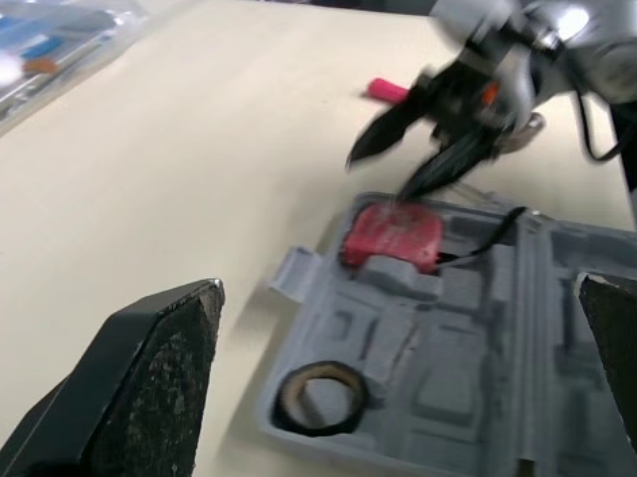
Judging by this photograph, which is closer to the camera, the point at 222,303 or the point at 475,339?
the point at 222,303

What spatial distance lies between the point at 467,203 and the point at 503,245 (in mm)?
61

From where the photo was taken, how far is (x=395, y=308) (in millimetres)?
295

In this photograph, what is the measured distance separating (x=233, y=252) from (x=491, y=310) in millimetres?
163

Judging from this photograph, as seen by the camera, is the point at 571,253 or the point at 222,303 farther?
the point at 571,253

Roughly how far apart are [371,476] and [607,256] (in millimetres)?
213

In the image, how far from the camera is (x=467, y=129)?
0.327 m

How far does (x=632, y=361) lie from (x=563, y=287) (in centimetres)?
24.1

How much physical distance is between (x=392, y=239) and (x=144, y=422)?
0.892 feet

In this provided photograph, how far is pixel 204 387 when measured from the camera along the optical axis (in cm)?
9.3

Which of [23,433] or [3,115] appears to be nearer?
[23,433]

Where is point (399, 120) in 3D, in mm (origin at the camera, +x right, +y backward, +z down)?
(54, -347, -77)

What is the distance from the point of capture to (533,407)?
0.236 metres

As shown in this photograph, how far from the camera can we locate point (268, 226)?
1.201 feet

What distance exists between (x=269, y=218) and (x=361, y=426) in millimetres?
176

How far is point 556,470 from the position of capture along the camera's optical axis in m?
0.209

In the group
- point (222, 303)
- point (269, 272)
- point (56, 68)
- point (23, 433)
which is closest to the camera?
point (23, 433)

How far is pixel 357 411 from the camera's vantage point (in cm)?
24.0

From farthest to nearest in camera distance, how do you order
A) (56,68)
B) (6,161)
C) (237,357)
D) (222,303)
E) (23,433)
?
1. (56,68)
2. (6,161)
3. (237,357)
4. (222,303)
5. (23,433)

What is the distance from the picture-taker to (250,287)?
319mm

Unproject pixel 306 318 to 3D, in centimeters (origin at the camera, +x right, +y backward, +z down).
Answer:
(-0.6, -28.3, 4.2)

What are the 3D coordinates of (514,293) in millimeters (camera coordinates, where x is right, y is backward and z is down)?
(111, -293, 31)

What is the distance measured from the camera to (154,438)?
0.071 m
